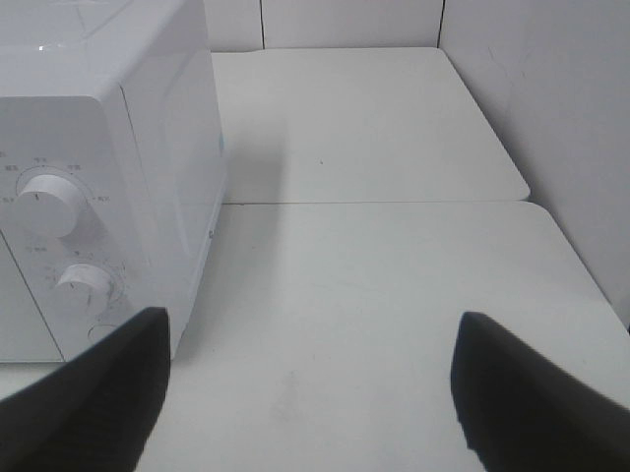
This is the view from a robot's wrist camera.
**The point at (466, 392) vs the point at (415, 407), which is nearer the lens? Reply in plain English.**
Going with the point at (466, 392).

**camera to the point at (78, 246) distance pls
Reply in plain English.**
I'd say 0.328 m.

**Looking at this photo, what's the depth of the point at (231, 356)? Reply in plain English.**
I'd say 0.426 m.

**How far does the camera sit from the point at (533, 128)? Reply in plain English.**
0.609 m or so.

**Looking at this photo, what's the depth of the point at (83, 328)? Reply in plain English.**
Estimated at 0.376 m.

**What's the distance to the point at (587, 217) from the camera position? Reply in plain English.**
About 0.502 m.

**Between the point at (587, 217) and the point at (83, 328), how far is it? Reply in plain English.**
approx 0.475 m

